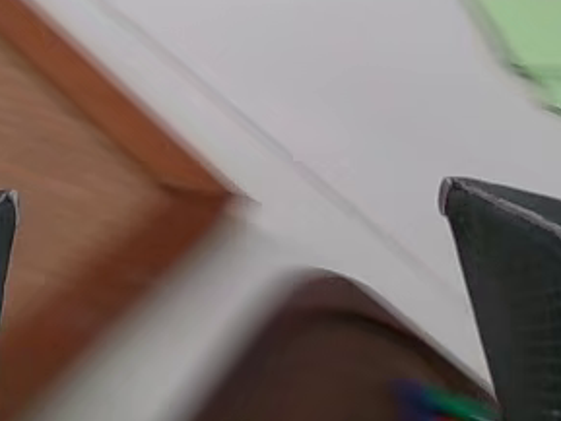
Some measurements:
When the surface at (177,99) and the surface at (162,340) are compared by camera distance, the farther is the surface at (177,99).
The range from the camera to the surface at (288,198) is 0.260 metres.
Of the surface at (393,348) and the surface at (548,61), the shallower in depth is the surface at (393,348).
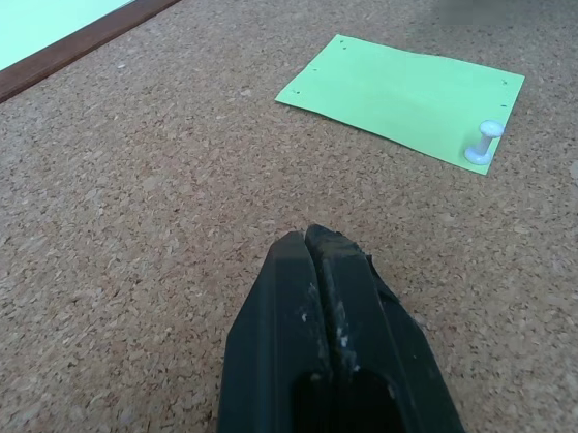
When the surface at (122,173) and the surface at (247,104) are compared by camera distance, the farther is the surface at (247,104).
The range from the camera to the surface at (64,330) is 0.094 metres.
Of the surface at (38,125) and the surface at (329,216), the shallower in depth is the surface at (329,216).
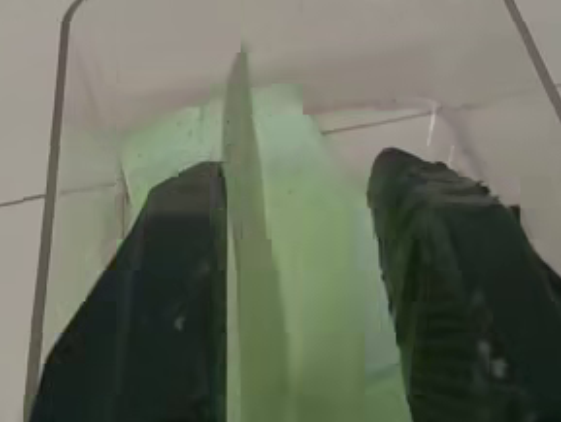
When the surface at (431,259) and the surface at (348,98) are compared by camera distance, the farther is the surface at (348,98).
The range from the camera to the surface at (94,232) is 0.196 metres.
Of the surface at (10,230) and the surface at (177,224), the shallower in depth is the surface at (177,224).
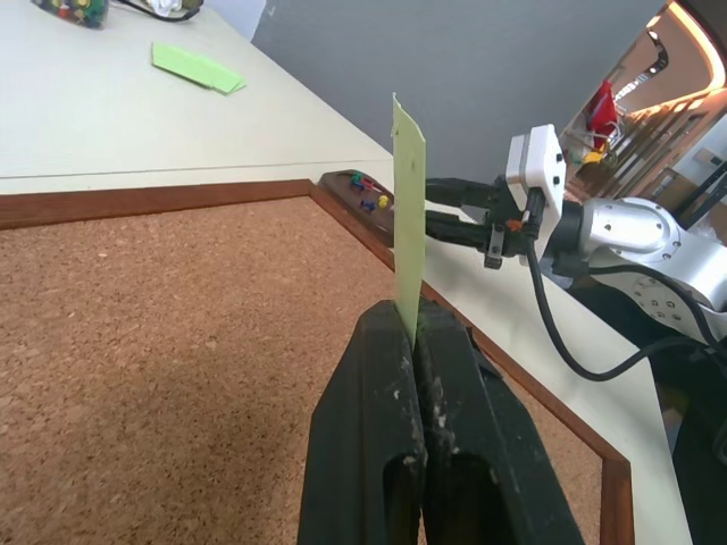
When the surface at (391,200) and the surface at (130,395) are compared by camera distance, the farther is the surface at (391,200).
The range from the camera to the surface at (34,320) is 0.143 metres.
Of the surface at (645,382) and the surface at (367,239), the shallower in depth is the surface at (367,239).
